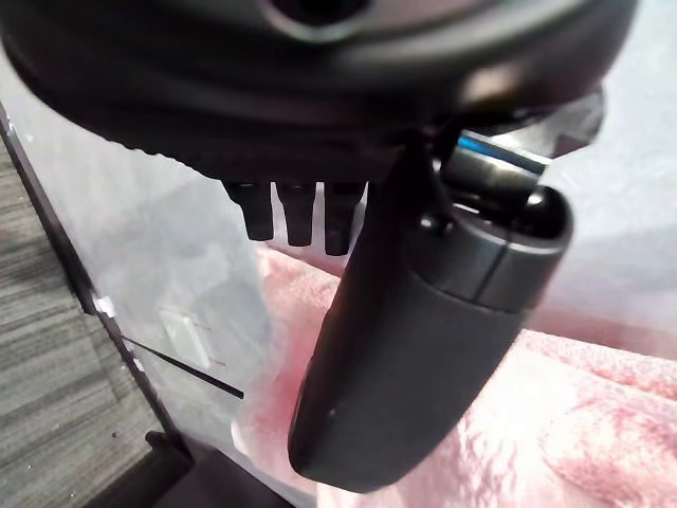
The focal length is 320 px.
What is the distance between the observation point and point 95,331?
0.720 meters

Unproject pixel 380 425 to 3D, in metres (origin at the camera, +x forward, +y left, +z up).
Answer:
(0.068, -0.009, -0.035)

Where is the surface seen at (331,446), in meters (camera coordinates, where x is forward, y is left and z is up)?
(0.075, 0.002, -0.043)

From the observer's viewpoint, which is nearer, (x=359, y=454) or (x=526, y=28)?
(x=526, y=28)

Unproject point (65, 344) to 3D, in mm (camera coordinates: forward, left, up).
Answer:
(679, 586, -175)

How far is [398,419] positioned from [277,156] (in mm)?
59

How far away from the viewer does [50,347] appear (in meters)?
0.660

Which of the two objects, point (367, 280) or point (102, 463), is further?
point (102, 463)

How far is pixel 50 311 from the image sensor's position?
2.160 ft

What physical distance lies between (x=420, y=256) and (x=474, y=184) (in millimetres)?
14

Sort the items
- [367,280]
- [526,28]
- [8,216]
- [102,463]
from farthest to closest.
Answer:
[102,463] → [8,216] → [367,280] → [526,28]

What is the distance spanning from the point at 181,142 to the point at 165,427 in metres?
0.983

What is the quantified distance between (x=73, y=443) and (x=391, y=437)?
93.2 cm

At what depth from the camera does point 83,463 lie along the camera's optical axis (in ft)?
2.305

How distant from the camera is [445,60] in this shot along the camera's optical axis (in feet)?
0.132

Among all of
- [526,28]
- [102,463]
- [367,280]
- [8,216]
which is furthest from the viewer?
[102,463]

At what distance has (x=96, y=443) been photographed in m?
0.724

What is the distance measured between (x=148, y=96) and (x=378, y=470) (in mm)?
89

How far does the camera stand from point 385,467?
0.248 ft

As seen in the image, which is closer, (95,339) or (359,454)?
(359,454)

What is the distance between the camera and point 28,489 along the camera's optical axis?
0.629 m

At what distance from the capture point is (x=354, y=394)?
0.217 ft

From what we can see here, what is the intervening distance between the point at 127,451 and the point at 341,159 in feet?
3.282
